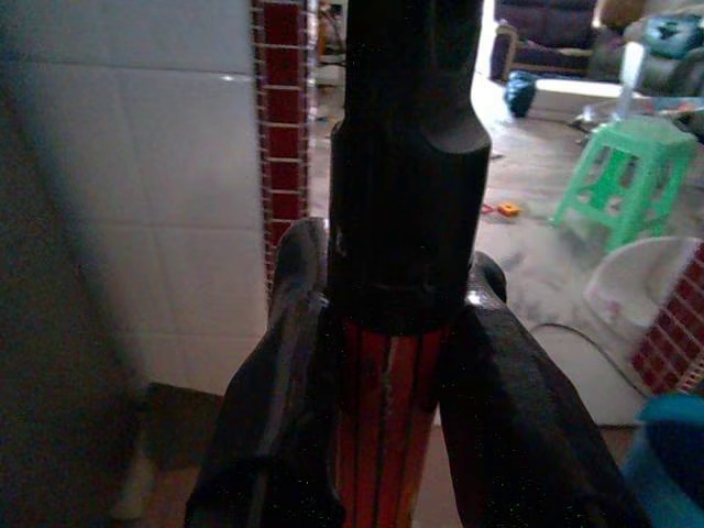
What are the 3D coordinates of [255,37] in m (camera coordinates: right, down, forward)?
(-0.118, -0.264, 0.535)

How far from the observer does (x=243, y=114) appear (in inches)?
22.99

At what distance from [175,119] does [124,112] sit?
0.215 feet

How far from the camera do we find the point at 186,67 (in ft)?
1.820

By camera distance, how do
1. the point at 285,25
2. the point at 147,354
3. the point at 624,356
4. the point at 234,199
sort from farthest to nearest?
the point at 624,356, the point at 147,354, the point at 234,199, the point at 285,25

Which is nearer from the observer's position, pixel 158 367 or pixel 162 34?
pixel 162 34

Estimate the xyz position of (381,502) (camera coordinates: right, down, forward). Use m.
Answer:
(0.005, 0.051, 0.094)

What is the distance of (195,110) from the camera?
1.917ft

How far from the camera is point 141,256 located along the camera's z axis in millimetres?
721

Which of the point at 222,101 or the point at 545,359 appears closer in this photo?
the point at 545,359

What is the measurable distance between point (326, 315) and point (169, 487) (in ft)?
3.062

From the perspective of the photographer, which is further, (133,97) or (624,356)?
(624,356)

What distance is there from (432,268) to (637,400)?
4.078 feet

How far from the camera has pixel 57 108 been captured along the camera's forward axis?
1.923 feet

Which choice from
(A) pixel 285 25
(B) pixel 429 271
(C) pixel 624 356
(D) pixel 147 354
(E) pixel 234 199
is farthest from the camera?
(C) pixel 624 356

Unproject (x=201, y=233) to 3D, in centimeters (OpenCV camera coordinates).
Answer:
(-23.6, -4.1, 69.4)

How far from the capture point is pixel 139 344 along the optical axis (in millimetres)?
840

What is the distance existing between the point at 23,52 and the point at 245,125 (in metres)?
0.273

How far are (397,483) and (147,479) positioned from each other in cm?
89.9

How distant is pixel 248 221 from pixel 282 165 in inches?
4.23

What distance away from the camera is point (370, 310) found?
0.228 ft

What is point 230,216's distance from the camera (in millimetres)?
674

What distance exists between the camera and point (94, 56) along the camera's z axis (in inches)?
21.74
